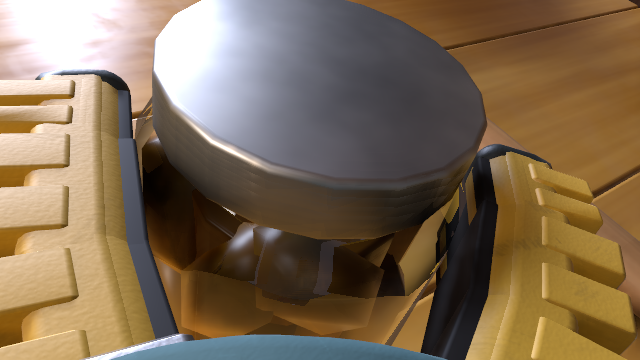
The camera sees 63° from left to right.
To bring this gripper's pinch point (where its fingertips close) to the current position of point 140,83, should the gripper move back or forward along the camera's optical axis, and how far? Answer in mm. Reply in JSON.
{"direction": "forward", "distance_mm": 190}

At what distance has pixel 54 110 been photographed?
0.302 ft

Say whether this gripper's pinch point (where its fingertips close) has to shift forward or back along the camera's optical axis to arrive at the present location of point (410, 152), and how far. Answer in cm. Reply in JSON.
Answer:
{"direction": "back", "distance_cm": 2.9}

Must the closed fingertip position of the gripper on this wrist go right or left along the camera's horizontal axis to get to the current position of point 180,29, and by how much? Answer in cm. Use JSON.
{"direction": "left", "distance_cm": 2.3}

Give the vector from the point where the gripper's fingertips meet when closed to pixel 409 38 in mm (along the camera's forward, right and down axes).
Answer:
(1, 25, -34)

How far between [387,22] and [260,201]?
6.2 centimetres

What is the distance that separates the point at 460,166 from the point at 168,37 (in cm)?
5.9

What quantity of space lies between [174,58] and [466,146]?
0.180 feet

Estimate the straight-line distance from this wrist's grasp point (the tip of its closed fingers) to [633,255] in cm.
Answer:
20.6

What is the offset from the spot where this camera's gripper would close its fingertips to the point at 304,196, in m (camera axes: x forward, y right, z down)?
(-0.036, 0.002, 0.001)

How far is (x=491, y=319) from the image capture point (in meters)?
0.078

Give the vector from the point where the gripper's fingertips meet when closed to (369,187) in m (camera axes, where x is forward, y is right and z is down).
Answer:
(-0.036, 0.012, 0.000)

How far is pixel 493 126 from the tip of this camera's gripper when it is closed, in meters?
0.214

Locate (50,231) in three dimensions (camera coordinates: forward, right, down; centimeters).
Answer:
(7.1, -3.7, 0.7)

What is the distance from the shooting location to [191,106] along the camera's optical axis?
8.6 cm

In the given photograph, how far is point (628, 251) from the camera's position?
252mm

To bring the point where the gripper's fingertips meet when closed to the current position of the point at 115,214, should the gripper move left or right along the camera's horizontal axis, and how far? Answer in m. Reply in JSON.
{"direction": "left", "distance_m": 0.026}

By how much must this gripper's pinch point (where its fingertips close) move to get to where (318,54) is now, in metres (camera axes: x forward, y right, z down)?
(-0.012, 0.004, -0.027)

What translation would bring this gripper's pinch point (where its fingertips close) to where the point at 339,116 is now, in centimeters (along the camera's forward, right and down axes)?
(-2.6, 0.8, -1.3)

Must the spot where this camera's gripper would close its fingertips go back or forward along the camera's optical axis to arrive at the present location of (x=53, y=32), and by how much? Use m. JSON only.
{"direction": "forward", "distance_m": 0.208}
